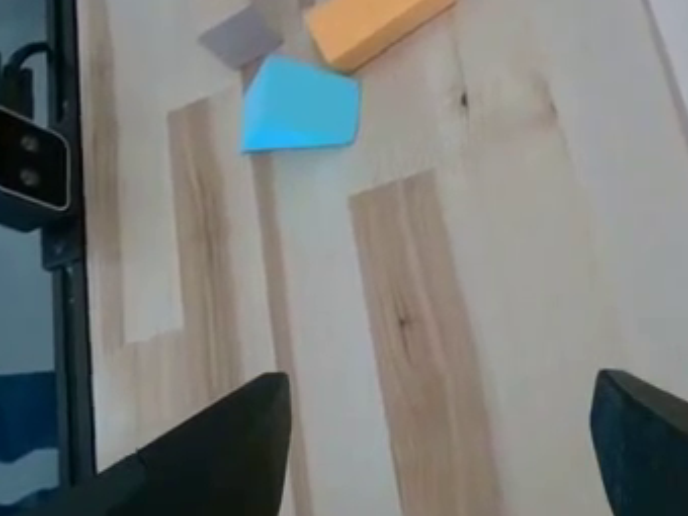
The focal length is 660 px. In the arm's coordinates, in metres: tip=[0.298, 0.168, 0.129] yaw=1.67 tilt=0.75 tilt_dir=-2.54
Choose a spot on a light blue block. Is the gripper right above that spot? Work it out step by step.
Light blue block: at (300, 108)
Where the gripper would land: (569, 441)
Gap right in the picture: about -0.096 m
Gap up in the picture: about 0.137 m
Picture right, in the arm's axes = (cos(yaw), sin(yaw)) = (cos(1.67), sin(1.67)) = (-0.099, 0.995)
Picture up, in the arm's axes = (-sin(yaw), cos(yaw)) = (-0.995, -0.099)
Move = gap right * picture right + gap up * picture up = -0.096 * (-0.099, 0.995) + 0.137 * (-0.995, -0.099) = (-0.127, -0.109) m
New position = tip + move = (0.298, 0.168) + (-0.127, -0.109) = (0.171, 0.059) m
Length of the move = sqrt((-0.127)^2 + (-0.109)^2) = 0.167 m
Lined up (within 0.02 m)? 0.167 >= 0.02, so no
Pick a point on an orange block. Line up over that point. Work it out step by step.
Orange block: at (379, 3)
Where the gripper would land: (569, 441)
Gap right in the picture: about -0.060 m
Gap up in the picture: about 0.180 m
Picture right, in the arm's axes = (cos(yaw), sin(yaw)) = (cos(1.67), sin(1.67)) = (-0.099, 0.995)
Picture up, in the arm's axes = (-sin(yaw), cos(yaw)) = (-0.995, -0.099)
Move = gap right * picture right + gap up * picture up = -0.060 * (-0.099, 0.995) + 0.180 * (-0.995, -0.099) = (-0.173, -0.078) m
New position = tip + move = (0.298, 0.168) + (-0.173, -0.078) = (0.125, 0.090) m
Length of the move = sqrt((-0.173)^2 + (-0.078)^2) = 0.190 m
Lined up before the move (within 0.02 m)? 0.190 >= 0.02, so no
